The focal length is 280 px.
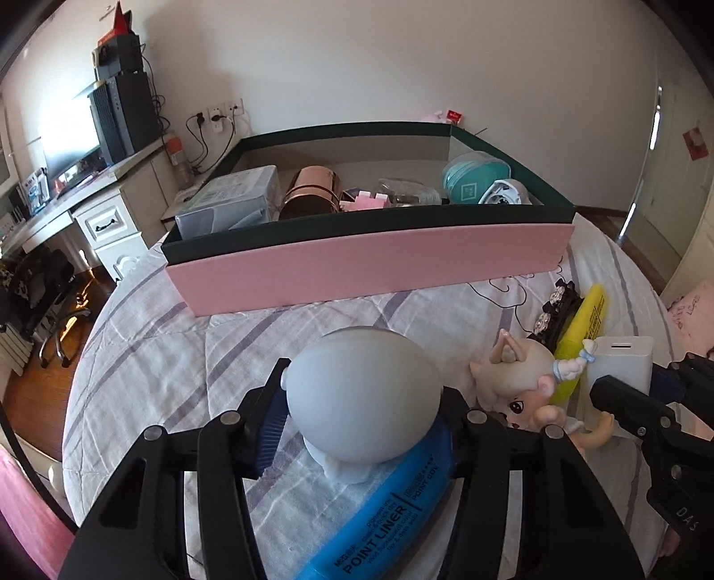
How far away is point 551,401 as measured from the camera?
10.5 cm

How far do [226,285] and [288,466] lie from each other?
10.5cm

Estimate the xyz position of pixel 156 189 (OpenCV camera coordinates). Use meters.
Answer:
(-0.787, -0.421, 0.851)

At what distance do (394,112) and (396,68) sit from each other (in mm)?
234

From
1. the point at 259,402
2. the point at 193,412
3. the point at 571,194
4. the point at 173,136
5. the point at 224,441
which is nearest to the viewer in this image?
the point at 224,441

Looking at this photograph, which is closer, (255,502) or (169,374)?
(255,502)

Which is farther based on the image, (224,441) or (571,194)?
(571,194)

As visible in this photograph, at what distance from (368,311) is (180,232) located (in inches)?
4.93

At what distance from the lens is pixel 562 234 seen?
0.152 metres

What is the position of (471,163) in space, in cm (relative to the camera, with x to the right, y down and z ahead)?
(10.6, -11.4, 20.5)

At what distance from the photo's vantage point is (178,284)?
0.475ft

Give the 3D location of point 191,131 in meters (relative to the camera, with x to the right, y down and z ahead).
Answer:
(-0.745, -0.760, 0.962)

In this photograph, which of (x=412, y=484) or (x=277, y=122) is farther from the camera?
(x=277, y=122)

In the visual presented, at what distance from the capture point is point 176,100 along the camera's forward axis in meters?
0.838

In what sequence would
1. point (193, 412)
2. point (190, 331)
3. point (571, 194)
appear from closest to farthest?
point (193, 412) → point (190, 331) → point (571, 194)

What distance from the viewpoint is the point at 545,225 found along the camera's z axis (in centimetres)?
14.6

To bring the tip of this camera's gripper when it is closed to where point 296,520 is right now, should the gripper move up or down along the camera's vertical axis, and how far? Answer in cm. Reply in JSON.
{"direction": "down", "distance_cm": 5.9}

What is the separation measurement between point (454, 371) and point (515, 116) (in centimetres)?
170.3

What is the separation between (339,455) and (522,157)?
1.874m

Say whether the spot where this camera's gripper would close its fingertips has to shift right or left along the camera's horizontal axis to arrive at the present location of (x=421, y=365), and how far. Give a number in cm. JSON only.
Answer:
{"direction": "right", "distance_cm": 2.1}

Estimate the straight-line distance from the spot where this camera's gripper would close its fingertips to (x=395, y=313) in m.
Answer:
0.045

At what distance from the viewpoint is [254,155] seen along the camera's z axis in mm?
296

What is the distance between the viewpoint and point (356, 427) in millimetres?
71

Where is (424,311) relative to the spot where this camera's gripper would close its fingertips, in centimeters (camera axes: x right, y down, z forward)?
(4.4, -2.4, 2.9)

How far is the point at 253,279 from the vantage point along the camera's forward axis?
15.1 centimetres

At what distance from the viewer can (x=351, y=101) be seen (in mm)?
1036

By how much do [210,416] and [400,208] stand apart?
0.469 feet
